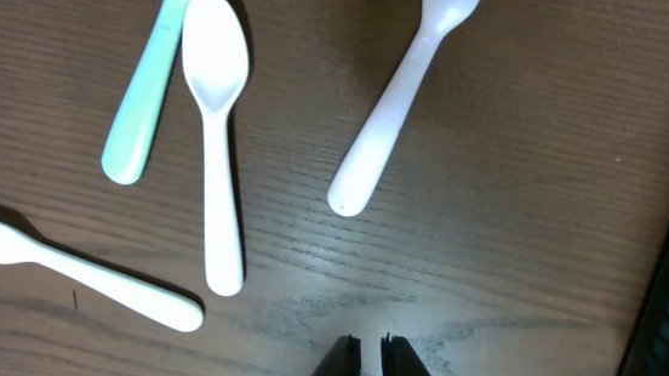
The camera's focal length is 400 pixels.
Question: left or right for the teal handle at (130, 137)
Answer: left

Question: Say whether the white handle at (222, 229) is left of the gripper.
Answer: yes

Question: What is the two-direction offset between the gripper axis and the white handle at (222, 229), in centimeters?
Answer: left by 8.0cm, down by 3.1cm

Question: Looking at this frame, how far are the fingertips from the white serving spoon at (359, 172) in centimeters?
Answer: 12.8cm

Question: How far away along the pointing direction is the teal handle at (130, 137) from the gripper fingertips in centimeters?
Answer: 13.2cm

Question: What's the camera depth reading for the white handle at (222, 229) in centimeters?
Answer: 22.0cm

